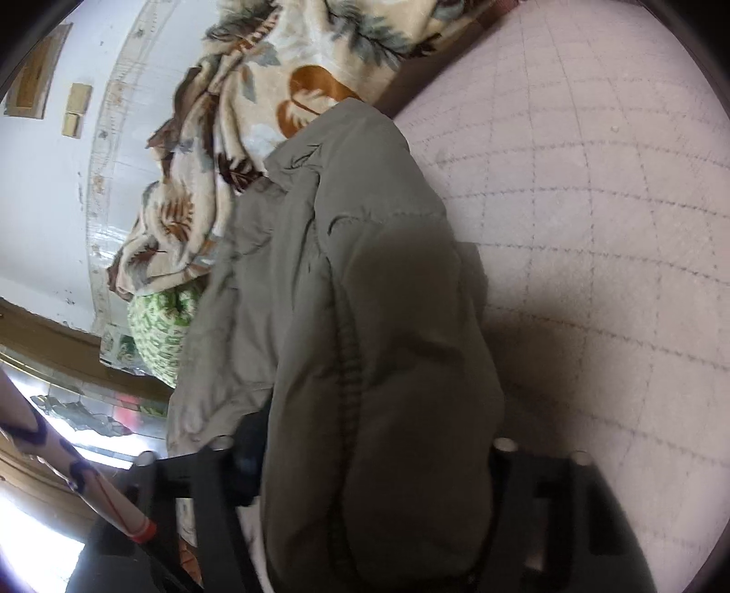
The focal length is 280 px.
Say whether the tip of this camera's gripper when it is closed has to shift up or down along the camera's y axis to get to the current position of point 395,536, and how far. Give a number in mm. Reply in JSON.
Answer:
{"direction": "down", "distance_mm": 20}

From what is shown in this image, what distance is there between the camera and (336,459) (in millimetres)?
70

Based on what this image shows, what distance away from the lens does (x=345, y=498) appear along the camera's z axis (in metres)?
0.064

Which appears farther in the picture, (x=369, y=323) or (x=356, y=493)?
(x=369, y=323)

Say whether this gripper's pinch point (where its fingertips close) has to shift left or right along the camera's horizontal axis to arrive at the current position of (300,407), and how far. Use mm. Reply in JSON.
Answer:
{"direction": "left", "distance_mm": 19}

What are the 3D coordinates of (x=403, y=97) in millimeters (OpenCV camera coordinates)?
(50, -255, 255)

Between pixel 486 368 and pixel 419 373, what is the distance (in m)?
0.028

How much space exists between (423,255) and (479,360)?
4.3 centimetres

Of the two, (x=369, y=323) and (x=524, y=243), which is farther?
(x=524, y=243)

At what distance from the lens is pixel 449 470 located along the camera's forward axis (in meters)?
0.065

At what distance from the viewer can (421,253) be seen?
0.099m

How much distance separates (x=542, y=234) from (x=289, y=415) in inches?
5.59

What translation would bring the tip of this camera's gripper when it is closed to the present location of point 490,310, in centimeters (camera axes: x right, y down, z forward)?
(6.7, -3.8, 0.8)

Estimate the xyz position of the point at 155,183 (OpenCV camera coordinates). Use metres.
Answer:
(-0.483, -0.309, 0.475)

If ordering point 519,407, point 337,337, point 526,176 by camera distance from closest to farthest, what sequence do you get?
point 337,337
point 519,407
point 526,176

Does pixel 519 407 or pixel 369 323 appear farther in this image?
pixel 519 407

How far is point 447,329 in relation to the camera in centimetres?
9.1

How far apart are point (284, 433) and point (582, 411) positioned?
117 mm

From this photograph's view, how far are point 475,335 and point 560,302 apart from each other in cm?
5.5

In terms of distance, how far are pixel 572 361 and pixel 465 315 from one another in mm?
58

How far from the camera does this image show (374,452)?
70 mm

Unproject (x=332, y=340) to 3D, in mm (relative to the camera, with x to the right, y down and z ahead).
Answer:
(-9, 8, 86)

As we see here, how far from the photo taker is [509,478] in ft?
0.192

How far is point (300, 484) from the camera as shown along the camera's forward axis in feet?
0.211

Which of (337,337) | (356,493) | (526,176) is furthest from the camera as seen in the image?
(526,176)

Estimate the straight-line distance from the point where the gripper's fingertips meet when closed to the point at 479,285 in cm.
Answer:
8.5

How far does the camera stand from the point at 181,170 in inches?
15.17
